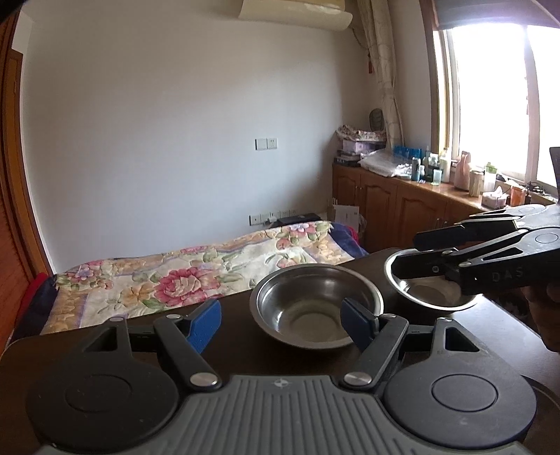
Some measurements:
Of the surface at (x=339, y=218) and the surface at (x=173, y=97), which lies nearer to the camera?
The surface at (x=173, y=97).
Of the surface at (x=295, y=22) and the surface at (x=459, y=177), which lies nearer to the camera?
The surface at (x=459, y=177).
Of the surface at (x=437, y=121) and the surface at (x=278, y=96), which lies nearer to the camera?
The surface at (x=437, y=121).
Estimate depth: the surface at (x=376, y=62).
152cm.
Can you estimate how far the surface at (x=459, y=177) is from the surface at (x=173, y=97)?
184cm.
How far is the surface at (x=278, y=96) from the surface at (x=295, y=22)?
65cm.
